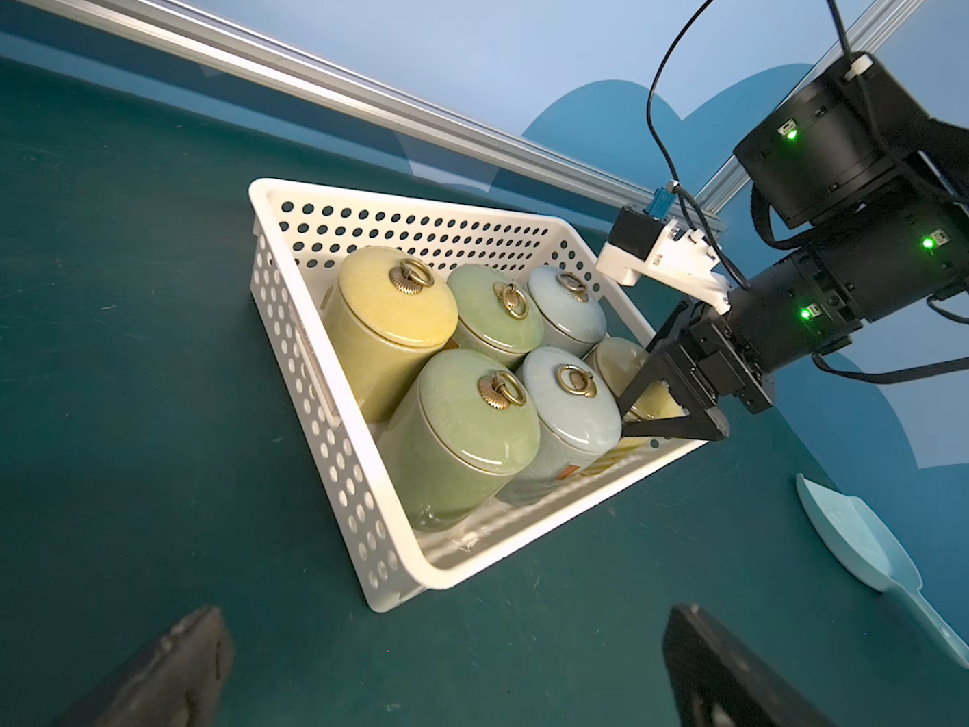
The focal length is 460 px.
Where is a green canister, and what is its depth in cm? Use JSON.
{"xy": [458, 441], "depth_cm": 23.3}
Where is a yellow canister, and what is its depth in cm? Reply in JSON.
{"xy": [389, 309], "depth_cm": 25.9}
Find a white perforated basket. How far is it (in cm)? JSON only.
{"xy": [312, 221], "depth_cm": 32.2}
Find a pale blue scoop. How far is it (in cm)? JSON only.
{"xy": [846, 540], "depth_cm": 49.7}
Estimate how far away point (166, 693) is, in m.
0.077
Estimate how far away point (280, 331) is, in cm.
29.4
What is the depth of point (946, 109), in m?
0.569
